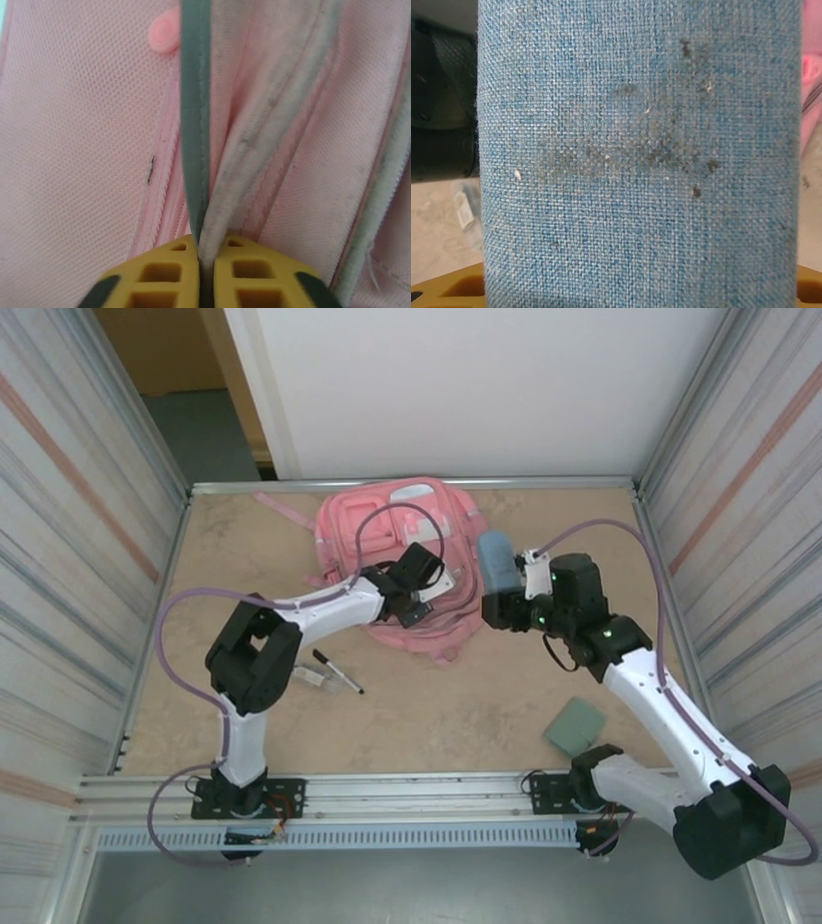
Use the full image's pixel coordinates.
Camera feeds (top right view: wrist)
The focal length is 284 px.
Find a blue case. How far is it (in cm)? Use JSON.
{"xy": [641, 163], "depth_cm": 5.0}
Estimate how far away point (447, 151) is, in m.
0.167
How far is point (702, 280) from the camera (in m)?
0.050
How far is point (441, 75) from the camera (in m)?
0.131
